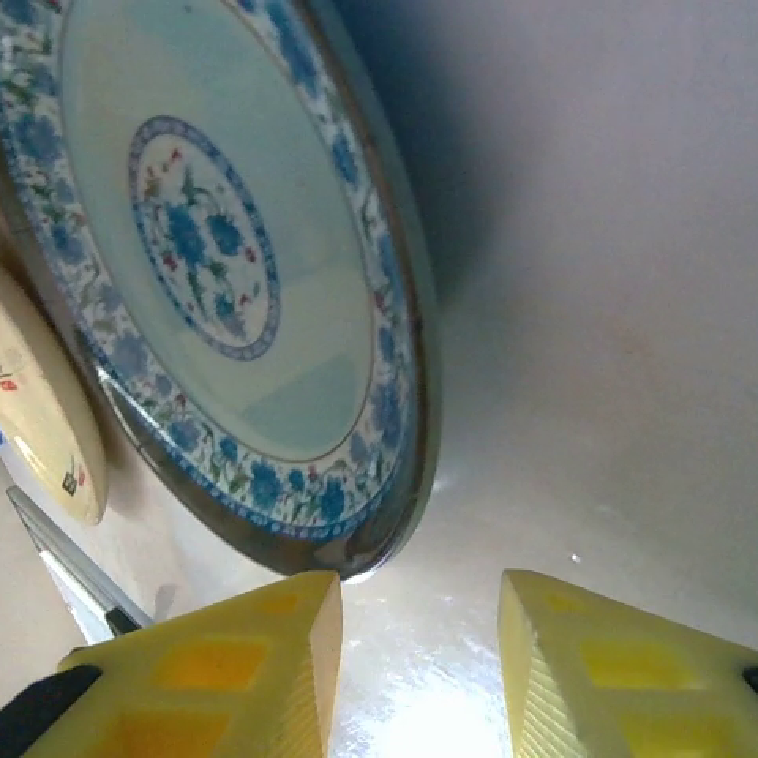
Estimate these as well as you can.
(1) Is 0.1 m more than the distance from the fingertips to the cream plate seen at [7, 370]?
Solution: No.
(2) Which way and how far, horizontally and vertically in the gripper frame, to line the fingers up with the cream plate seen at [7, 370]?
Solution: 0.198 m to the left, 0.057 m down.
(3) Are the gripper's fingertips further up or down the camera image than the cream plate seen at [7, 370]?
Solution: Down.
